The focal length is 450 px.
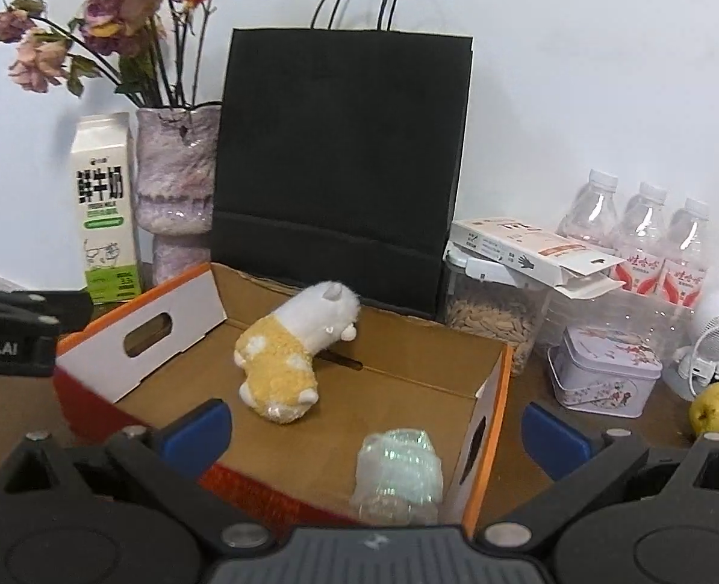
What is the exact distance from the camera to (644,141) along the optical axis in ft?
1.339

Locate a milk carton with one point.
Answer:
(103, 208)

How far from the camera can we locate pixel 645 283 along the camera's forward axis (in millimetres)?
418

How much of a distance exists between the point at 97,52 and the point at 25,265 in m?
0.673

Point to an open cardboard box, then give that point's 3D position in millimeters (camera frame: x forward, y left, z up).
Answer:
(185, 313), at (439, 181, -22)

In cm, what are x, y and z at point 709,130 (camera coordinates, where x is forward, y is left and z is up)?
(37.3, -40.0, 18.9)

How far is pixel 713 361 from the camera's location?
0.413 meters

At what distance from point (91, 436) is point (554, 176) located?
52.3 centimetres

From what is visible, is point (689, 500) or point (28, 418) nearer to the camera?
point (689, 500)

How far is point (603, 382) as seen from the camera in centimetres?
38.7

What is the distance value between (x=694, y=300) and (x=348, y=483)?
42.2 cm

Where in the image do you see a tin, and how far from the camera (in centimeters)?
[606, 370], 38.2 centimeters

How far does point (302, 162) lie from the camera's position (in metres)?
0.423

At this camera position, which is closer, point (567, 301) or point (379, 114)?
point (379, 114)

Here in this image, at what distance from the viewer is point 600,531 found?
2.01 inches

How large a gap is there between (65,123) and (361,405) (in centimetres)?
69.6

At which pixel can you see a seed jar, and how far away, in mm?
(492, 316), 437 mm

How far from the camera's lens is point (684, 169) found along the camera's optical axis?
401 mm

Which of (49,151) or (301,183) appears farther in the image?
(49,151)

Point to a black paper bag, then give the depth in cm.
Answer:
[341,153], 40.6 cm

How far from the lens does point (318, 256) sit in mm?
451

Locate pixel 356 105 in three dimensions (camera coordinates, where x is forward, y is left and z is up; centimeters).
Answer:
(38.6, 0.4, 17.1)
